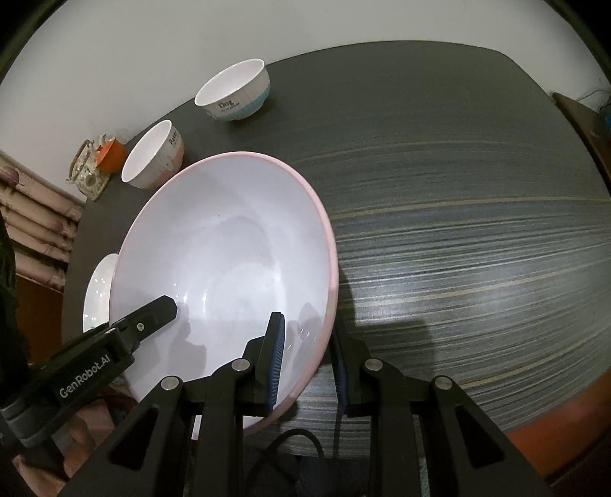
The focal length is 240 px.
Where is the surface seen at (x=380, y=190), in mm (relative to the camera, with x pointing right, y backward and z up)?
(68, -193, 60)

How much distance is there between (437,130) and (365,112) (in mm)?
85

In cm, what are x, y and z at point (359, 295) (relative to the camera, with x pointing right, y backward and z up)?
(4.2, -17.3, -2.8)

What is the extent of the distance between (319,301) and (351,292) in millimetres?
62

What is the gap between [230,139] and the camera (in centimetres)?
28.3

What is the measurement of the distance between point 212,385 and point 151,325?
0.101 m

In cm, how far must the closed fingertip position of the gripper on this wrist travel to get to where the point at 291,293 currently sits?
2.8

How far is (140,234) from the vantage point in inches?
5.60

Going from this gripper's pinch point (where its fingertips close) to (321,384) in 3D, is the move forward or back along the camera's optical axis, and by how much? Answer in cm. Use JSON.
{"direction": "forward", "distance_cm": 3.0}

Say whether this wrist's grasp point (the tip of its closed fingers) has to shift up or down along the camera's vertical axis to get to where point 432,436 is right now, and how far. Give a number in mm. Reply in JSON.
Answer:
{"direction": "down", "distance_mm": 18}

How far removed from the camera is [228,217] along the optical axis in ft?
0.537

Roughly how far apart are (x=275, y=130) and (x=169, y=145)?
0.148 metres

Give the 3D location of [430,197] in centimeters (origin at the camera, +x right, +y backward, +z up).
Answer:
(10.9, -17.7, 5.2)

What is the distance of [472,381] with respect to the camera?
125 mm

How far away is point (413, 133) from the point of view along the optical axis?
200 mm

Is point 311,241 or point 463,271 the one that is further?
point 463,271

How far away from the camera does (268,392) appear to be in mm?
68

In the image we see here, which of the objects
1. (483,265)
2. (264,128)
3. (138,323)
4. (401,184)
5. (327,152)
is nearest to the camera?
(138,323)

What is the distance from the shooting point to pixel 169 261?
163 millimetres

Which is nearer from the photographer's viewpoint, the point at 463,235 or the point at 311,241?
the point at 311,241

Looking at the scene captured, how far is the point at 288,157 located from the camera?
9.36 inches

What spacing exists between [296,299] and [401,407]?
100mm

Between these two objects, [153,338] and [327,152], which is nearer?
[153,338]

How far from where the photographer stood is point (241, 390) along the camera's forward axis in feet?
0.225

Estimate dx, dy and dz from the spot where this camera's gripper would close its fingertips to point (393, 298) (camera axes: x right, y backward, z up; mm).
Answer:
(66, -36, 7)

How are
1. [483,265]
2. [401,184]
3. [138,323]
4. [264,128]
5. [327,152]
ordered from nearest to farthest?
[138,323] < [483,265] < [401,184] < [327,152] < [264,128]
